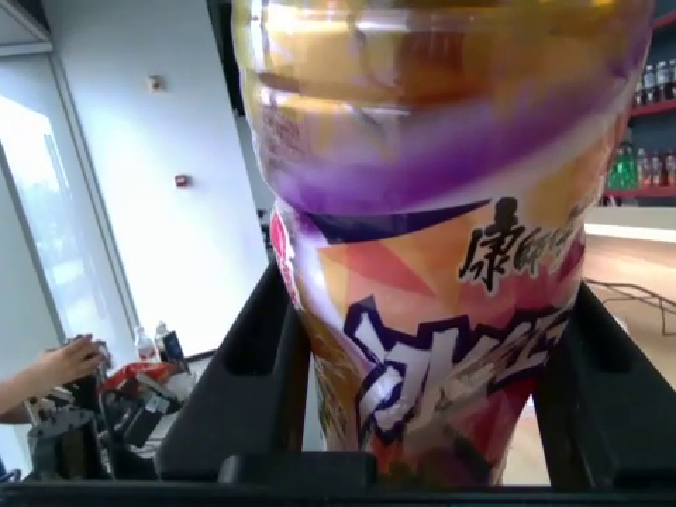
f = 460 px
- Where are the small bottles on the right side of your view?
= The small bottles are on the red shelves against the wall.
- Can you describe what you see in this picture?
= A colourful drink bottle between two black gripper fingers fills the middle of the view, with shelves of bottles on the right and a person's hand near some equipment by a white wall on the left.
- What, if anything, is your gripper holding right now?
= My gripper is holding a drink bottle with a colourful purple, orange and red label.
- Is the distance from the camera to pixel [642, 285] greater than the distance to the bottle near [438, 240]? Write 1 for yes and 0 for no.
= 1
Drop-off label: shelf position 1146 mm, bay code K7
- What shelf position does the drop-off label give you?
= The label gives a shelf position of 1146 mm.
